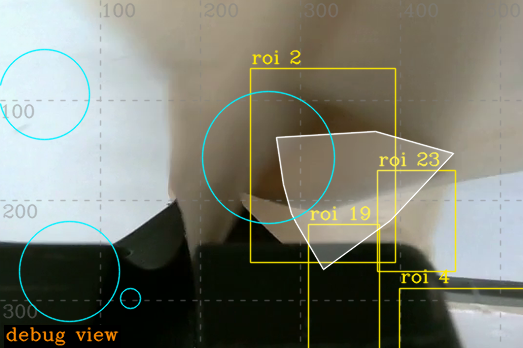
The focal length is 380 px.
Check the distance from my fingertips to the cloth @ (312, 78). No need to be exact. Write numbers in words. two inches
